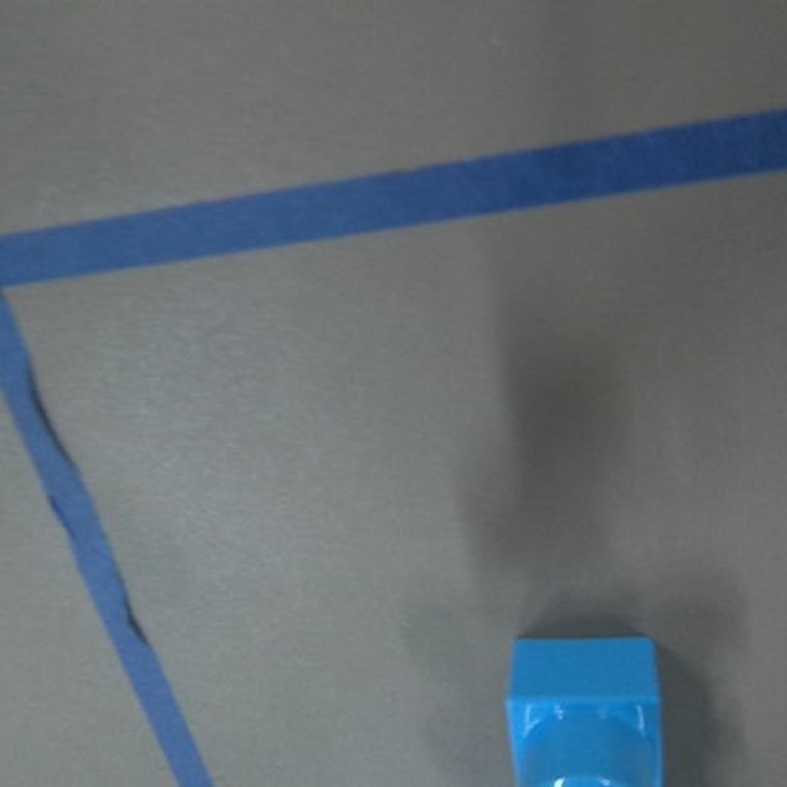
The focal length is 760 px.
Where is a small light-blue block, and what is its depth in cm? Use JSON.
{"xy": [584, 696], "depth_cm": 16.4}
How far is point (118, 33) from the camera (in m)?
0.143
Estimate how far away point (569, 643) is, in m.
0.183
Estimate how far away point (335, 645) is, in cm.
19.4
